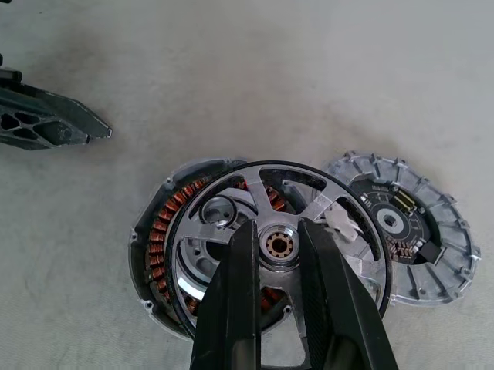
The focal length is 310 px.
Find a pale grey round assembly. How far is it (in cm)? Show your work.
Location: (434, 253)
Endpoints: (374, 154), (450, 301)
Apparent size = √((450 − 374)² + (301 − 154)²) = 165 px
True size ≈ 9.0 cm
Depth = focal length × true size ÷ apparent size = 310 × 9.0 ÷ 165 = 16.9 cm
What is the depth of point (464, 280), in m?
0.155
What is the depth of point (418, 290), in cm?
14.5
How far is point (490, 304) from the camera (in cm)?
15.8
